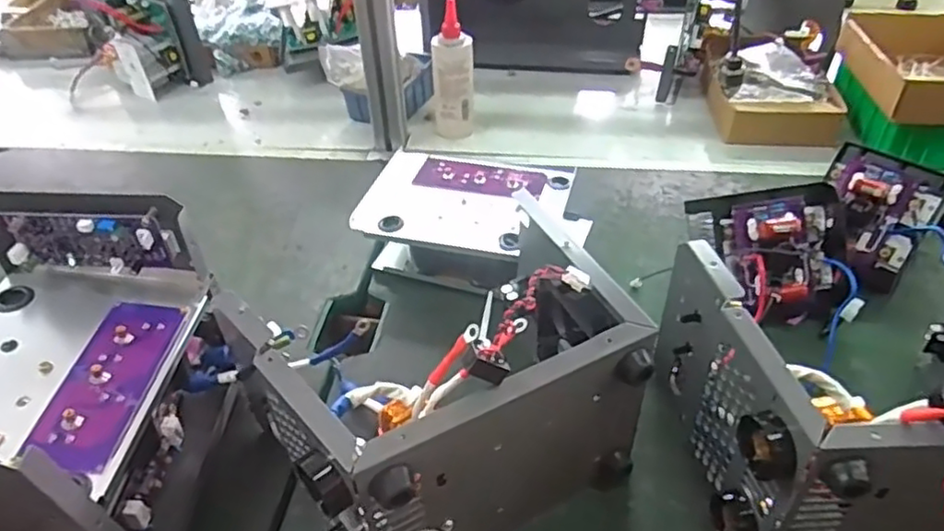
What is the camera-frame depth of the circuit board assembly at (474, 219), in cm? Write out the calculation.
Edges: (363, 195), (563, 216)
Physical span across the line of sight ≈ 21.0 cm
Span in the image = √((563 - 363)² + (216 - 195)²) = 201 px
Focal length ≈ 650 px
Distance = focal length × physical span / span in the image = 650 × 21.0 / 201 = 67.9 cm
